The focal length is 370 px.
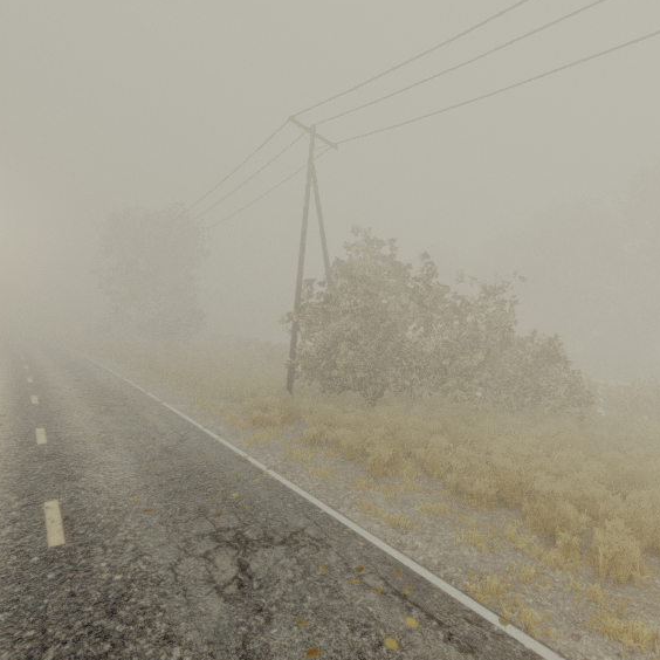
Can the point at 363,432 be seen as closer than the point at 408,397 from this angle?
Yes

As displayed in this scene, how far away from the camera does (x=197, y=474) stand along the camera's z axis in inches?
301

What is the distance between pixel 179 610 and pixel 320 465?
5.07 meters

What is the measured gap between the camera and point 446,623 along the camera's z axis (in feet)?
13.2

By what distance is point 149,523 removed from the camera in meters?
5.73

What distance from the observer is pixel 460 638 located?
3826 mm

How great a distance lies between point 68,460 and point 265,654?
662 cm

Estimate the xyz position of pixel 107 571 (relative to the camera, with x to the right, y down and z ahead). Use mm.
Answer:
(-2633, 2874, 4644)

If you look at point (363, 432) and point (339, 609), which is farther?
point (363, 432)

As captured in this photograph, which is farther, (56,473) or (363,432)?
(363,432)

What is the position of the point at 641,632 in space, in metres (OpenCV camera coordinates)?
(3.39, 3.28, 3.98)

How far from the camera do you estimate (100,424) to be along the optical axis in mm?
10838

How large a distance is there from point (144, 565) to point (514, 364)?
525 inches

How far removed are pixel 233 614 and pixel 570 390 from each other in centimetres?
1404

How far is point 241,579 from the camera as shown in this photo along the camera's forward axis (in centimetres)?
456

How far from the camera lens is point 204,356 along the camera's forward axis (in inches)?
1213

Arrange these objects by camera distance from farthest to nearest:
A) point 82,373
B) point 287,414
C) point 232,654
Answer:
1. point 82,373
2. point 287,414
3. point 232,654

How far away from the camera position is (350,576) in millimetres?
4719

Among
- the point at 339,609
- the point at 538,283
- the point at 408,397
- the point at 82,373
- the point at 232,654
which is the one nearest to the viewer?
the point at 232,654

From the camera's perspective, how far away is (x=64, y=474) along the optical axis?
24.2ft
